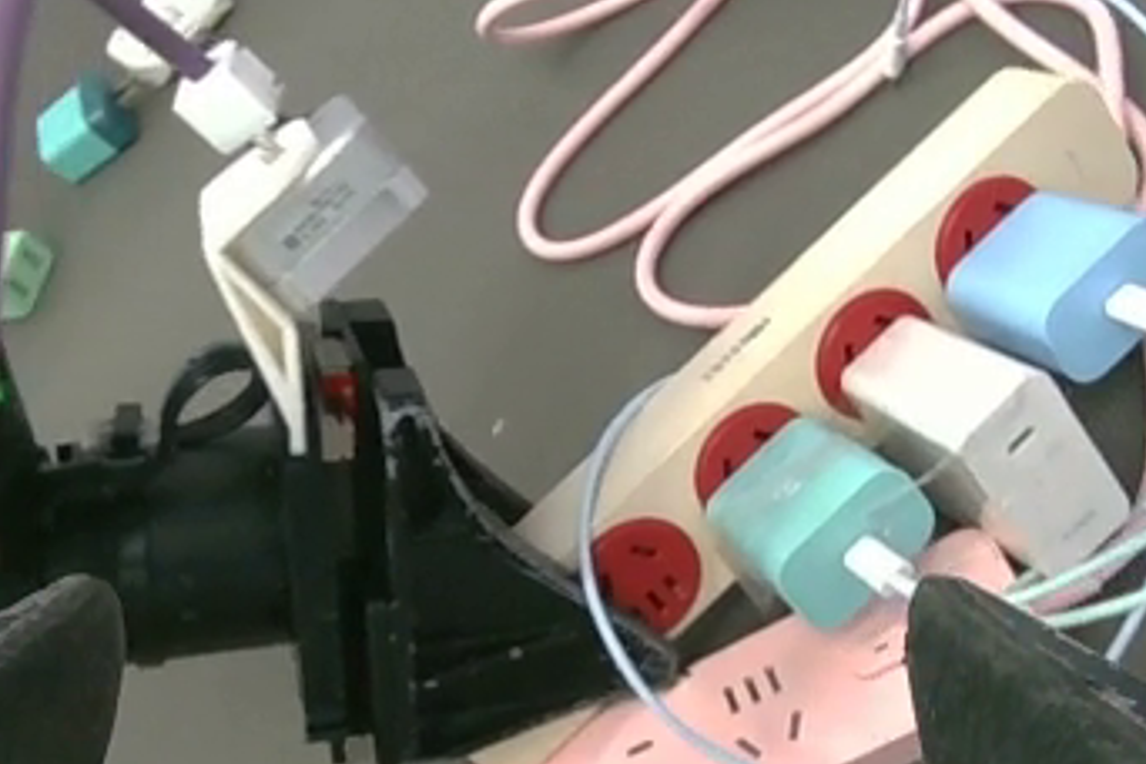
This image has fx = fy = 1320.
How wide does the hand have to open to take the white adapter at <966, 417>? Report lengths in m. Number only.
0.040

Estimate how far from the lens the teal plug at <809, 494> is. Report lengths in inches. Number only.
12.9

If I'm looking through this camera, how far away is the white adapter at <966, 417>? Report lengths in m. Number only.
0.312

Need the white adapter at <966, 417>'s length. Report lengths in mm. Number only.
76

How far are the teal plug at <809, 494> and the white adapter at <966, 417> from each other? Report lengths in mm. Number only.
42

